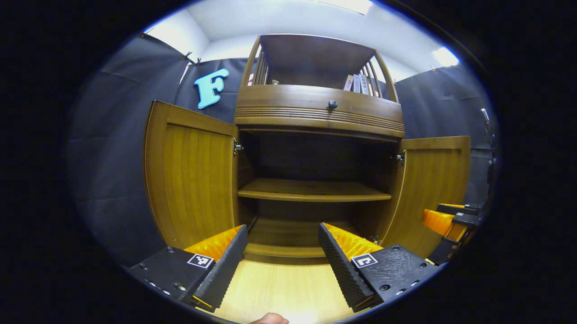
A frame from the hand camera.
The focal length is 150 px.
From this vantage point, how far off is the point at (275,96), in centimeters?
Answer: 36.3 centimeters
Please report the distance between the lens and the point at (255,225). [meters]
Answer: 0.641 meters
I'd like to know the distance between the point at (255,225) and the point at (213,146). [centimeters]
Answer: 52.5 centimeters
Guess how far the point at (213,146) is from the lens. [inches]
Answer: 11.3 inches
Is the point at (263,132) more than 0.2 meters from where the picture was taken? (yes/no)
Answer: yes
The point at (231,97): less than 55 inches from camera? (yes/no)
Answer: yes
